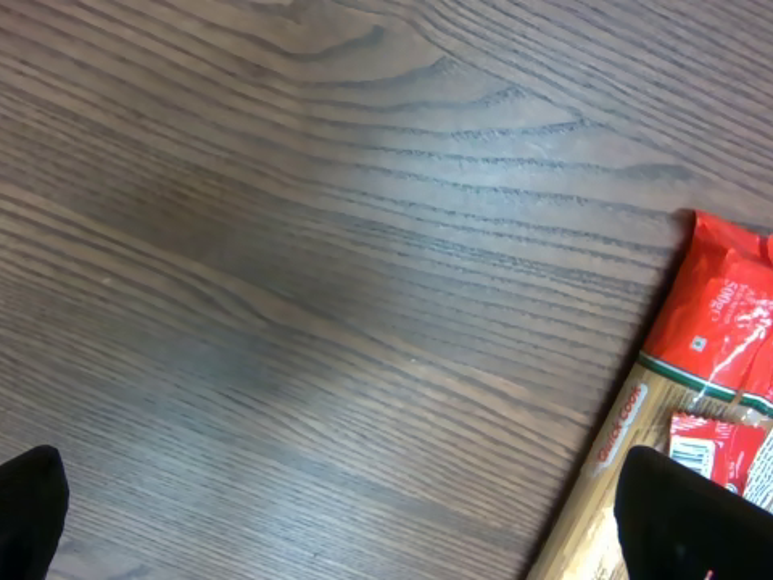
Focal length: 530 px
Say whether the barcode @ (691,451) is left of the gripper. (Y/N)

N.

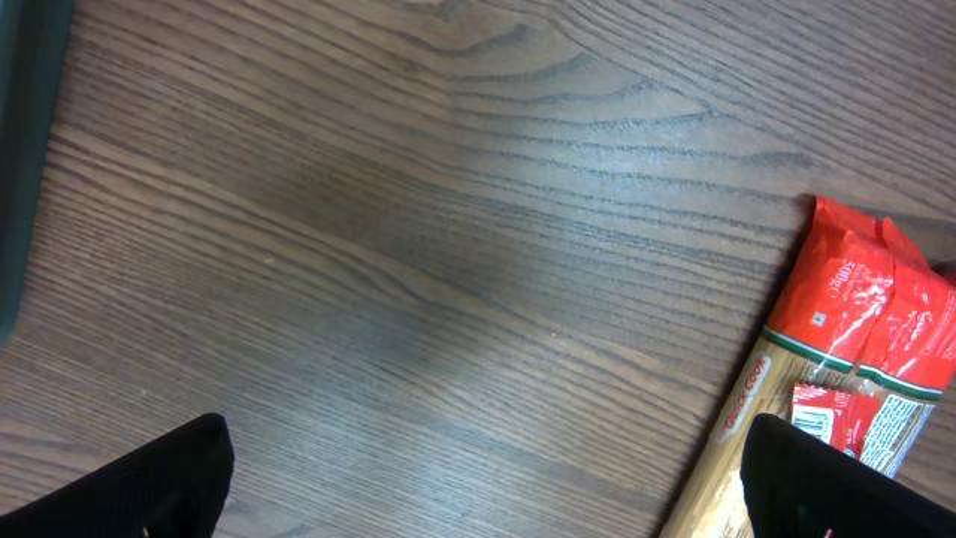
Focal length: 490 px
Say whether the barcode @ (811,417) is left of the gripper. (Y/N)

N.

